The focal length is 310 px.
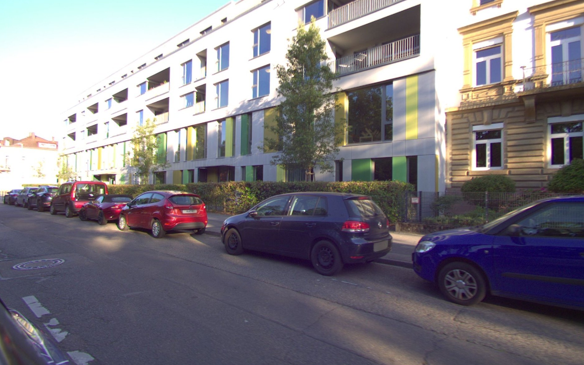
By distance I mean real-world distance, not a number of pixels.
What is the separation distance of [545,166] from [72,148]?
58.0 m

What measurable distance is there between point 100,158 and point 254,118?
2960 centimetres

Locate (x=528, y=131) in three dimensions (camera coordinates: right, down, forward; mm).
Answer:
(9963, -2085, 13369)

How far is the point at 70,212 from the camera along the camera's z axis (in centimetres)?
1550

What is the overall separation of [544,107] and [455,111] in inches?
128

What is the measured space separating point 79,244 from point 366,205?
24.6ft

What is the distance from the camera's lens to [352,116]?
19.3 meters

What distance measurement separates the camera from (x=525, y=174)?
44.2 ft

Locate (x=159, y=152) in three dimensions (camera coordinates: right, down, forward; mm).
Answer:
(-13116, -2909, 30543)

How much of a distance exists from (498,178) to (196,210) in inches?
435

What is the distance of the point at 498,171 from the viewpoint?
45.9 feet

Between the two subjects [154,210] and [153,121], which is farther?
[153,121]

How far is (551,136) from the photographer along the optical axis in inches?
515

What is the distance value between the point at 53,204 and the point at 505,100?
23251mm

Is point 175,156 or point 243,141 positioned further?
point 175,156

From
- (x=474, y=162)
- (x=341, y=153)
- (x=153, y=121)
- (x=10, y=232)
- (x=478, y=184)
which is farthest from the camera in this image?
(x=153, y=121)

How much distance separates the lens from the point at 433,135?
14183mm

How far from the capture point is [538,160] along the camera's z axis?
13.2m

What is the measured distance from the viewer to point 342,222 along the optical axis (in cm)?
538

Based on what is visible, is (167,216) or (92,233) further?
(92,233)

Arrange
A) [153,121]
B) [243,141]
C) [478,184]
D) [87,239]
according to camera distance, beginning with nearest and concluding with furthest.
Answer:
1. [87,239]
2. [478,184]
3. [243,141]
4. [153,121]

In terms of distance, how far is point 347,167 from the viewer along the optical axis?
16.9 meters

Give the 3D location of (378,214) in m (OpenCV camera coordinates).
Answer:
(1.61, 0.57, 5.84)
